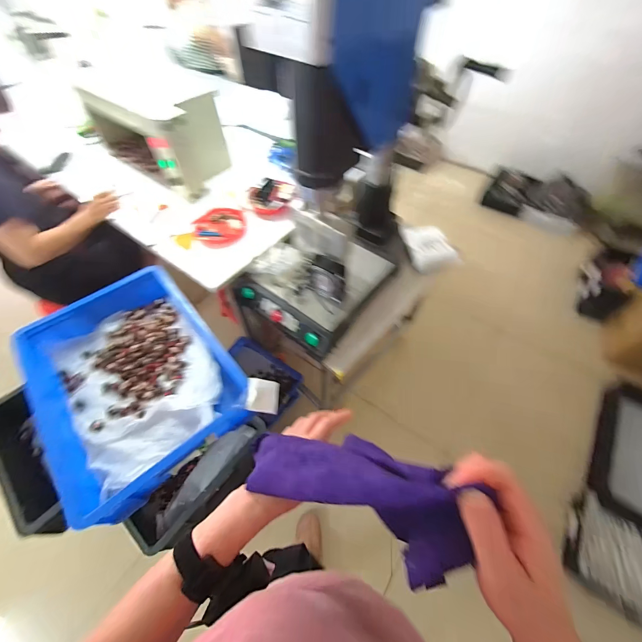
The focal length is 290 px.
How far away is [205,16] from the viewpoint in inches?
69.96

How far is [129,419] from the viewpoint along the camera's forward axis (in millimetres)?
756

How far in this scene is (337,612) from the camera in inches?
9.82

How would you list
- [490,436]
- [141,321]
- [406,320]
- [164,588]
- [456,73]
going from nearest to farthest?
[164,588], [456,73], [141,321], [490,436], [406,320]

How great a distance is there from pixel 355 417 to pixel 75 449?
1.100 m

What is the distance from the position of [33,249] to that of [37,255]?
19mm

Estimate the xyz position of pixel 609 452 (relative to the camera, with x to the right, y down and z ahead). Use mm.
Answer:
(1226, 560, 1268)

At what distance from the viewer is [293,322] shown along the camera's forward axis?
2.857ft

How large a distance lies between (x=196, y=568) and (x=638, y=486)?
5.682 feet

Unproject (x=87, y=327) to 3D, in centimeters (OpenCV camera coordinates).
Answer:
(-68.9, 1.9, 85.6)

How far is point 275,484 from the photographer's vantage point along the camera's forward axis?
312 millimetres

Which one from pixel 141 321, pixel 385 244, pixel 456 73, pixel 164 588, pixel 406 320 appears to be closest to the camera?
pixel 164 588

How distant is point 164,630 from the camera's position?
0.274 metres

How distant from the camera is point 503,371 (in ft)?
4.189

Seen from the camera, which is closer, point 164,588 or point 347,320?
point 164,588

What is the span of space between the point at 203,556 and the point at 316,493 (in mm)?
136

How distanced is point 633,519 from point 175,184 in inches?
83.53

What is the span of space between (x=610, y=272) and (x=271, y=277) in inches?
78.58

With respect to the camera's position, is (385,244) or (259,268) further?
(385,244)

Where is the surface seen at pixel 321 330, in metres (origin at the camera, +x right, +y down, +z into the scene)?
(0.002, 0.027, 0.829)

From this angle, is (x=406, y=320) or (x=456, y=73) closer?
(x=456, y=73)

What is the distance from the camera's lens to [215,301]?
1601 mm

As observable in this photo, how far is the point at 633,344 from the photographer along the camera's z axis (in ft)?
5.043
